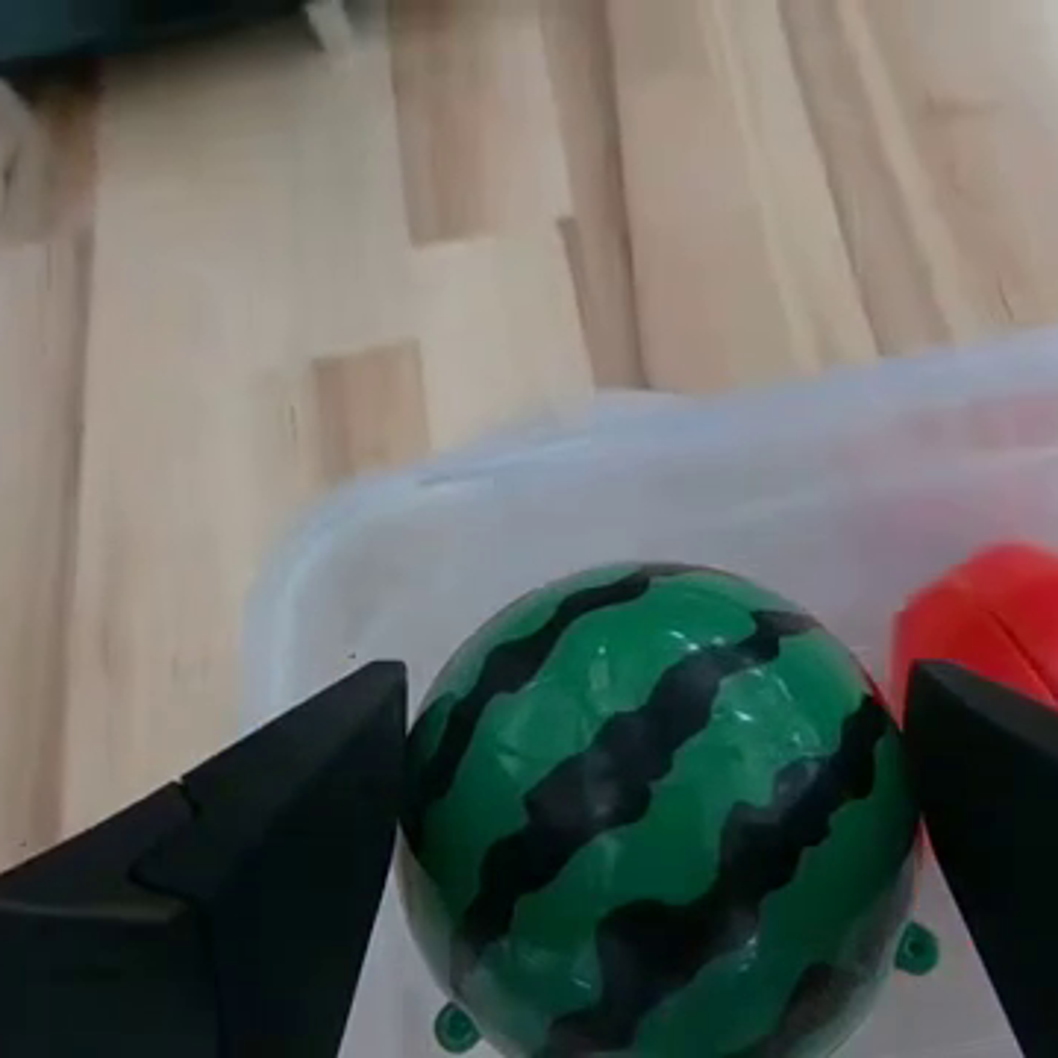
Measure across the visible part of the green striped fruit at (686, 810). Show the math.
Real size ≈ 5.1 cm
Opposite edges: (408, 806), (916, 815)
Size in the image = sqrt((916 - 408)^2 + (815 - 806)^2) = 508 px
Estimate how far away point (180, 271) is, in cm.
26.8
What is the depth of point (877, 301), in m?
0.236
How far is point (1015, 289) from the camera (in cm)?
23.2
